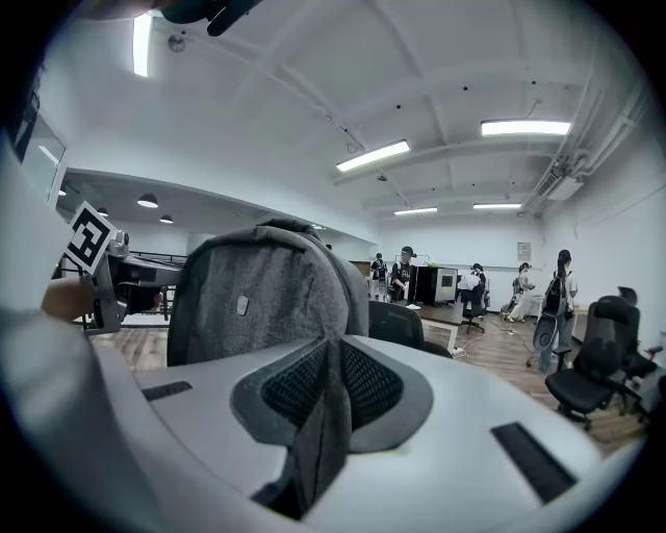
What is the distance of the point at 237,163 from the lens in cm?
240.1

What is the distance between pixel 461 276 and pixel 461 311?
74.69 inches

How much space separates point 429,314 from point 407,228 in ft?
15.224

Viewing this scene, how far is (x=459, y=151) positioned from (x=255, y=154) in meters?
3.993

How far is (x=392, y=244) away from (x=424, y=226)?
129.9 cm

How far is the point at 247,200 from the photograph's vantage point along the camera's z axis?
103.89 inches

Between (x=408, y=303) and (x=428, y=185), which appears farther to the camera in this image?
(x=428, y=185)

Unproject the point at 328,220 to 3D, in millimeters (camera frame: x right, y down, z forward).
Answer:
(-202, -1154, 4307)

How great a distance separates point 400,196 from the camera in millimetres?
4475

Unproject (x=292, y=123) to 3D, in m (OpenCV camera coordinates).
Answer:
(-0.800, -2.591, 2.329)

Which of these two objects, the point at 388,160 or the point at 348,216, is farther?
the point at 348,216

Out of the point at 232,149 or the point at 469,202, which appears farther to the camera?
the point at 469,202

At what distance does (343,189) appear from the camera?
4724mm

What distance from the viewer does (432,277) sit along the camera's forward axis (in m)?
1.771

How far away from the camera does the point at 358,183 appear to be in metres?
4.266

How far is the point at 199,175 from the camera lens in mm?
1922

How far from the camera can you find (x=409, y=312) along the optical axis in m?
0.448
